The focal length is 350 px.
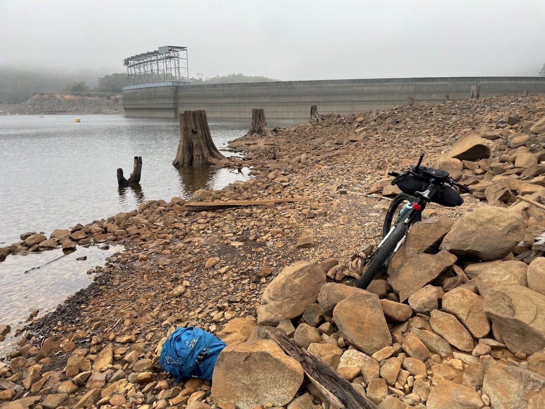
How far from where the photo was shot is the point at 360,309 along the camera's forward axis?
2879mm

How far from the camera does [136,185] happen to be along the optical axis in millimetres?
13156

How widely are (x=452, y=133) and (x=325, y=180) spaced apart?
16.4 feet

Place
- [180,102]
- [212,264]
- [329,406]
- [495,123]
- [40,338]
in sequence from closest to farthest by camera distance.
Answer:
[329,406] < [40,338] < [212,264] < [495,123] < [180,102]

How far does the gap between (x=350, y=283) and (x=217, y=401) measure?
192 centimetres

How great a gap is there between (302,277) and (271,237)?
2.64m

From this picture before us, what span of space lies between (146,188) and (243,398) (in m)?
11.3

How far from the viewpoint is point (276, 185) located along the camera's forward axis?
32.6 ft

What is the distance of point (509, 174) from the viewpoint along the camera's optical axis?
6.24 metres

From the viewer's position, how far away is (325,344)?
9.22 ft

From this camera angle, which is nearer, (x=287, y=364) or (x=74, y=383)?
(x=287, y=364)

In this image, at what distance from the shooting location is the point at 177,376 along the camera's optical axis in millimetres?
3057

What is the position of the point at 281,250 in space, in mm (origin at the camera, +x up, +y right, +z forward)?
(-736, 146, 5547)

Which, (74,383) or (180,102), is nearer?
(74,383)

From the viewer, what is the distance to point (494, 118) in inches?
454

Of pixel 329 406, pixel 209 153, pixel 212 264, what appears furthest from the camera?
pixel 209 153

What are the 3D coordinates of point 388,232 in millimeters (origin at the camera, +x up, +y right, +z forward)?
(-296, 1238, 3699)

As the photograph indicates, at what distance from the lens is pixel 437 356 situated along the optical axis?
2.48 meters

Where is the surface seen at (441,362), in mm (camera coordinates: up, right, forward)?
(-1107, 1184, 2436)

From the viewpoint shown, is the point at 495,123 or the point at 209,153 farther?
the point at 209,153

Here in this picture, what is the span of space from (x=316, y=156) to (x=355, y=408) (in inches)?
467

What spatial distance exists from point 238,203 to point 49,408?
5697 millimetres

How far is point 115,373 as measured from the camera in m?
3.31
